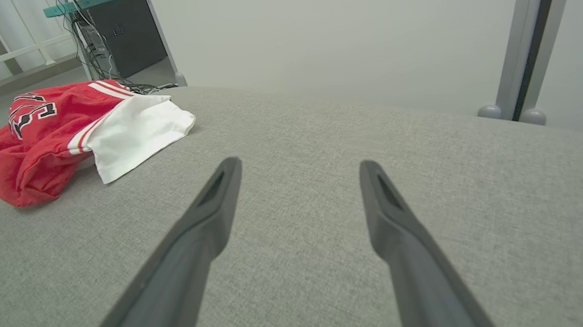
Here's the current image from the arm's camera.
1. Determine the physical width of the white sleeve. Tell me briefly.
Approximately 7.2 cm.
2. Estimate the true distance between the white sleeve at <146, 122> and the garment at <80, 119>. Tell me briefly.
Roughly 6.8 cm in a straight line.
